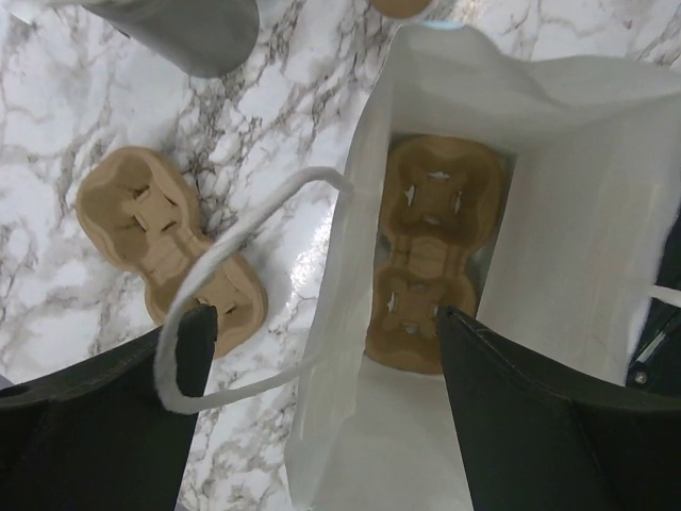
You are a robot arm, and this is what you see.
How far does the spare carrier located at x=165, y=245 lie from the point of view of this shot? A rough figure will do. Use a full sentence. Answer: From where the picture was taken, the spare carrier located at x=165, y=245 is about 39cm away.
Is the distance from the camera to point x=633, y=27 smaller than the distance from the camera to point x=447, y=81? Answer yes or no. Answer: no
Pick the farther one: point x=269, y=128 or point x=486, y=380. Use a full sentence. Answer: From the camera's viewpoint, the farther of point x=269, y=128 and point x=486, y=380 is point x=269, y=128.
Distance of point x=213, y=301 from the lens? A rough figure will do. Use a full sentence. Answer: The camera is separated from point x=213, y=301 by 44cm.
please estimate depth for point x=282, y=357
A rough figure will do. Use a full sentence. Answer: The picture puts point x=282, y=357 at a depth of 46cm.
